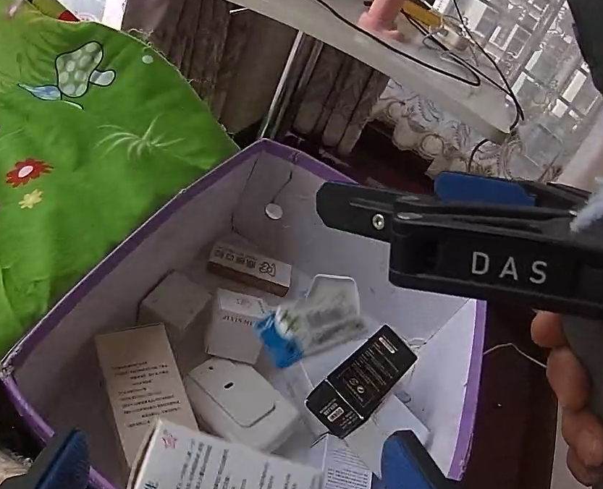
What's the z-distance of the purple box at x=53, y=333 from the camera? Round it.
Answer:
21 centimetres.
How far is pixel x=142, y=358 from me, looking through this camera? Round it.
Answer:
27 centimetres.
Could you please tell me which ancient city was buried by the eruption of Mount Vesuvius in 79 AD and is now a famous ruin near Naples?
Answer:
Pompeii
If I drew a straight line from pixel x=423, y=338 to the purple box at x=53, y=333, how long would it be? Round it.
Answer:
35 centimetres.
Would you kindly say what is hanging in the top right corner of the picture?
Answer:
A lace curtain
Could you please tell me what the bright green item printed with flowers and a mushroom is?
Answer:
A piece of fabric
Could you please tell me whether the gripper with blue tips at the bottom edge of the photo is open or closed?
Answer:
Open
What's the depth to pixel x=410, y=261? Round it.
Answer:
11 centimetres.
